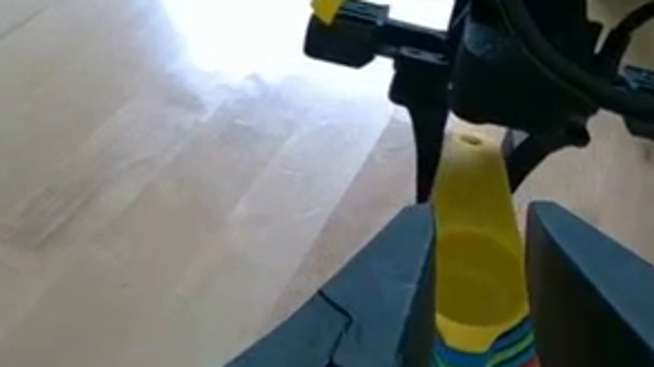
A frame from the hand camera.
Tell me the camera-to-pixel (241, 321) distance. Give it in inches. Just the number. 14.3
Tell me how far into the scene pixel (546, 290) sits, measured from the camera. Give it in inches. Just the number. 3.7
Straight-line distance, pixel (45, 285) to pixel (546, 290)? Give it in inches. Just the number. 12.5
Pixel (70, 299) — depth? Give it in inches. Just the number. 14.3
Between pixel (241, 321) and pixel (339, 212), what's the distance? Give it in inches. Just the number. 3.4
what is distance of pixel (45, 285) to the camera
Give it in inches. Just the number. 14.4
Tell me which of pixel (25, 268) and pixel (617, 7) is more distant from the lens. pixel (617, 7)
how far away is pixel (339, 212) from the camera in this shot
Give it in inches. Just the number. 16.3
